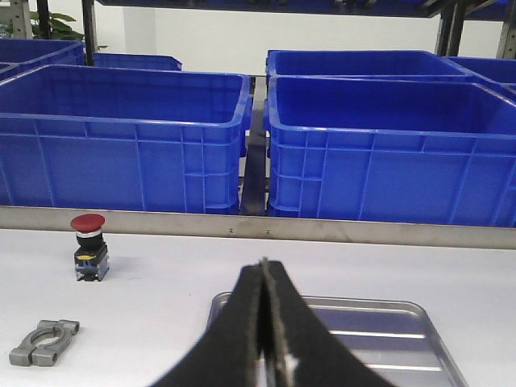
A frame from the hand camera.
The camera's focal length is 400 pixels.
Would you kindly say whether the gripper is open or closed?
It appears closed
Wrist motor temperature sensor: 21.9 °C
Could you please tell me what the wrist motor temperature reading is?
21.9 °C
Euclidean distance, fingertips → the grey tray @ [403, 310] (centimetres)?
38.2 centimeters
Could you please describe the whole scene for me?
A white work surface holds a shallow grey tray, a small dark cylindrical object with a reddish top, and a grey metal piece with a rounded, open end. Behind it, several blue plastic bins are arranged on a rack. A dark, blurry pointed shape reaches up from the bottom edge in the foreground.
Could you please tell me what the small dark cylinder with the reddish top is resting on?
The white work surface
